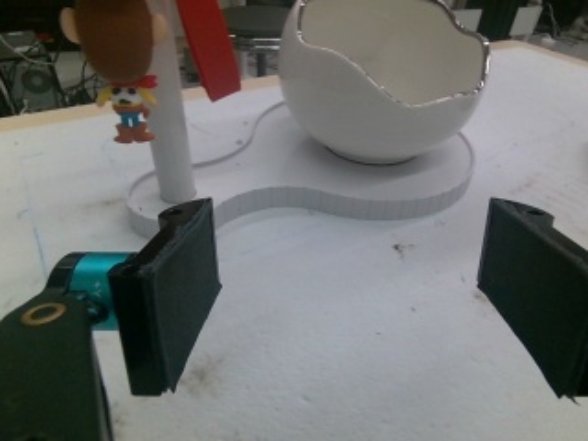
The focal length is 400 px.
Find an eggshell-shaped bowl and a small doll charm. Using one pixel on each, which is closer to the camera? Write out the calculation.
Eggshell-shaped bowl: at (383, 63), depth ≈ 31.3 cm
Small doll charm: at (129, 96), depth ≈ 15.5 cm
Compare the depths: 15.5 < 31.3
Answer: small doll charm
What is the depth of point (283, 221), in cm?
23.9
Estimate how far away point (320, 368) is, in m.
0.165
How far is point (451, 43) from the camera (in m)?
0.279
